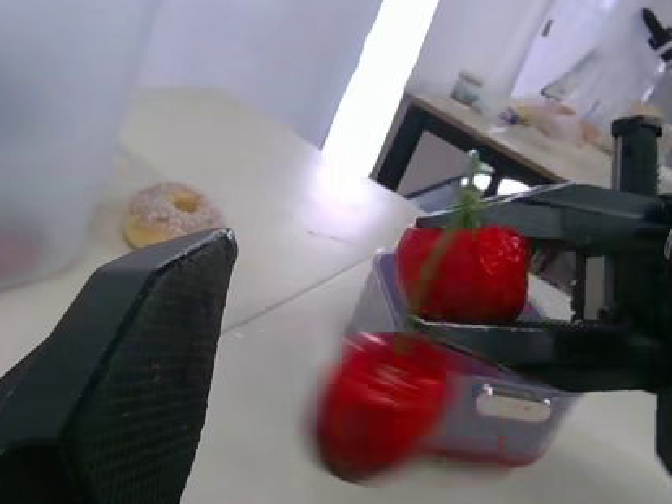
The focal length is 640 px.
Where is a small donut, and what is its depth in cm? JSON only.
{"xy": [164, 210], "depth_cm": 48.3}
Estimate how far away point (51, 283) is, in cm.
41.1
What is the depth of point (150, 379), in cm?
6.9
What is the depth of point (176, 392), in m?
0.076
